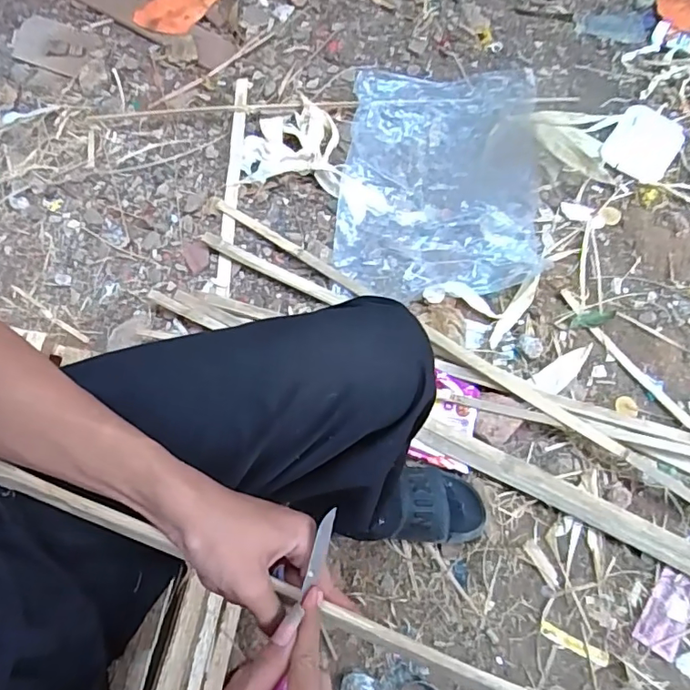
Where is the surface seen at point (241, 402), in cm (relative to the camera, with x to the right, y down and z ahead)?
(-7.2, 4.1, 36.7)

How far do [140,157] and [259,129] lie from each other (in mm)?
244

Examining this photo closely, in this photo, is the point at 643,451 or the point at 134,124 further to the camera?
the point at 134,124

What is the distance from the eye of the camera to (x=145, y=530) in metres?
0.352

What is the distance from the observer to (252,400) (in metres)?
0.366

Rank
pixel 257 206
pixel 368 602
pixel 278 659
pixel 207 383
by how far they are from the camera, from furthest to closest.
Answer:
pixel 257 206 > pixel 368 602 > pixel 207 383 > pixel 278 659

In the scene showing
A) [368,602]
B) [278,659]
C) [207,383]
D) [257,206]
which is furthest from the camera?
[257,206]

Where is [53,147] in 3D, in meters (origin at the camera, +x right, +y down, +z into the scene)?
(-0.596, -0.398, 1.099)

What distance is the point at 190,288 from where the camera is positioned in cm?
95.4

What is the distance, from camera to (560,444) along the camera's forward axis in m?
0.846

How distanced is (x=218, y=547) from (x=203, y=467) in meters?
0.056

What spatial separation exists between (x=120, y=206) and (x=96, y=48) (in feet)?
1.421

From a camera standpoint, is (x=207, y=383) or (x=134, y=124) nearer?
(x=207, y=383)

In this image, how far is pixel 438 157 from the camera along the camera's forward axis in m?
1.086

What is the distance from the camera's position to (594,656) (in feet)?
2.367

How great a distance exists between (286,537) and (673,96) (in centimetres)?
121.7

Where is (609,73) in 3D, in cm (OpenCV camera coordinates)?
(54.6, -55.9, 117.8)

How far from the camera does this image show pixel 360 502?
432 mm

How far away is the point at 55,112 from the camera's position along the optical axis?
1133mm

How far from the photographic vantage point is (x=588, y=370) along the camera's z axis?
899 millimetres

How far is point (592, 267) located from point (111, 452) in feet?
2.906

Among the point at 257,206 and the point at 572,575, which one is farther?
the point at 257,206

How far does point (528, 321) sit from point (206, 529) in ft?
2.427
